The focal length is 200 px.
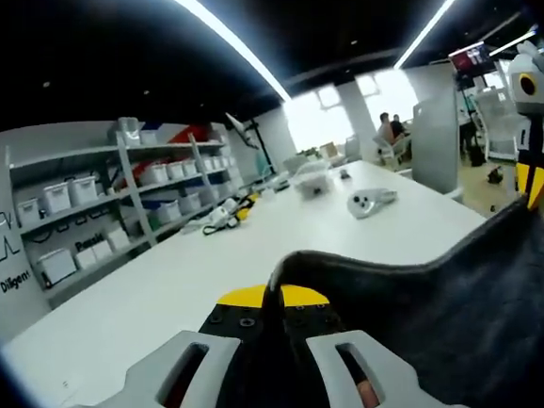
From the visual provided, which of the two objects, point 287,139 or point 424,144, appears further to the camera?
point 287,139

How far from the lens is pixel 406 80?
13.380 ft

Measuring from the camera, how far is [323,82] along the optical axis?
4720 millimetres

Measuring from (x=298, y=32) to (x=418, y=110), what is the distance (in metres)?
3.17

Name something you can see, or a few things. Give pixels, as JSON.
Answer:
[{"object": "towel", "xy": [454, 301]}, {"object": "person", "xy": [390, 129]}]

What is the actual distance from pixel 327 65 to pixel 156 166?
423.5cm

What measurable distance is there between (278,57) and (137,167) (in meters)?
3.36

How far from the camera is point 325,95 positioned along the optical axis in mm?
4877

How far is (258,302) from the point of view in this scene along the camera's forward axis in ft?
0.29

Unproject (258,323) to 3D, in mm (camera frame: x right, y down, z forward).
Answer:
(-5, 49, 71)

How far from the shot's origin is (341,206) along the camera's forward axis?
545 mm

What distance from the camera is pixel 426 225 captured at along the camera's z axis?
0.849ft

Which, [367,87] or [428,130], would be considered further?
[367,87]

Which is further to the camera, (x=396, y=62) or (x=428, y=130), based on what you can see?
(x=396, y=62)

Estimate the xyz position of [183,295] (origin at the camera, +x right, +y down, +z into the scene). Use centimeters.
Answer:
(-17.4, 18.2, 33.7)

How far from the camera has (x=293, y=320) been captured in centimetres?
7.2

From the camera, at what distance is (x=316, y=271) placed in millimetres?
131

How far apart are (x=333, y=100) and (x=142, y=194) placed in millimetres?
5146
